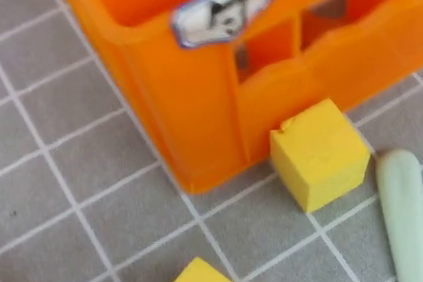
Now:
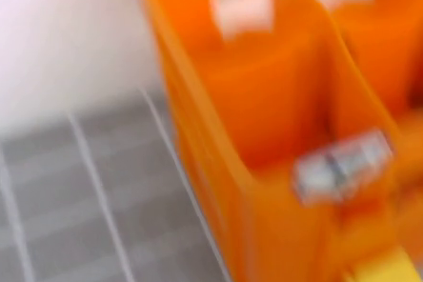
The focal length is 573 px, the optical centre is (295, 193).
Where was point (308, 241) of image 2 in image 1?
[212, 94]
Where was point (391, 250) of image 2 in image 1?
[313, 95]
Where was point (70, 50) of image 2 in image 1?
out of view
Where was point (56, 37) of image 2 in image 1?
out of view
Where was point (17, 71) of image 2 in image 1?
out of view
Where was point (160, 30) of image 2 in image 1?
out of view
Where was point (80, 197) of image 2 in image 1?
out of view
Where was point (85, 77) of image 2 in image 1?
out of view
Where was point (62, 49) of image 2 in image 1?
out of view
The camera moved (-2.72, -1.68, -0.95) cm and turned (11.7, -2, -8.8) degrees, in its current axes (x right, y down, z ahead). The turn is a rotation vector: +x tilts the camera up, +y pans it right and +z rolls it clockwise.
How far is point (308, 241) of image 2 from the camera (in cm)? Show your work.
Same point in image 1: (212, 94)
Lens distortion: small
Without the rotation = (212, 94) rotated by (-11.7, 2, 8.8) degrees = (240, 202)
Disparity in x = 240 - 308 = -68 px
Pixels from centre = 240 - 295 = -55 px
Depth = (focal length * move right - pixels from centre * move ahead) / disparity = (573 * (-2.72) - (-55) * (-0.95)) / (-68) = (-1558.56 - 52.25) / (-68) = -1610.81 / (-68) = 23.7 cm
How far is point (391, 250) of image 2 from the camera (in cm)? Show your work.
Same point in image 1: (313, 95)
Lens distortion: small
Without the rotation = (313, 95) rotated by (-11.7, 2, 8.8) degrees = (338, 218)
Disparity in x = 338 - 391 = -53 px
Pixels from centre = 338 - 295 = 43 px
Depth = (focal length * move right - pixels from centre * move ahead) / disparity = (573 * (-2.72) - 43 * (-0.95)) / (-53) = (-1558.56 - (-40.85)) / (-53) = -1517.71 / (-53) = 28.6 cm
